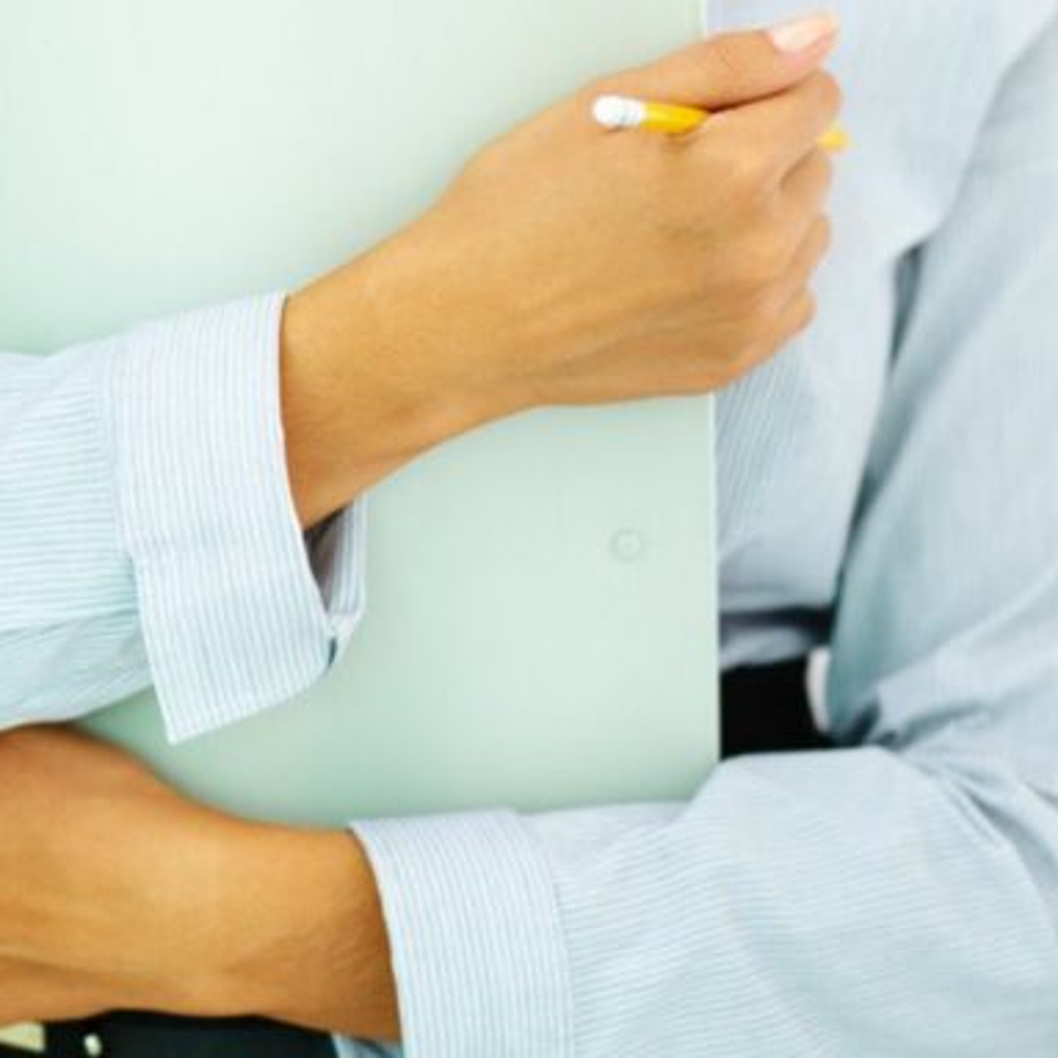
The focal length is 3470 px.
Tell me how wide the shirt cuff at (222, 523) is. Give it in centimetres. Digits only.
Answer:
5.7
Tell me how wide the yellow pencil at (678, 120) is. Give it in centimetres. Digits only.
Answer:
0.6
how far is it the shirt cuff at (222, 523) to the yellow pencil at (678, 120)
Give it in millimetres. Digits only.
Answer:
142
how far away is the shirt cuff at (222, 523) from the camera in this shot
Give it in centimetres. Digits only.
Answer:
81.7
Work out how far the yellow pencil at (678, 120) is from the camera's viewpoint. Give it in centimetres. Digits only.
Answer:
80.5
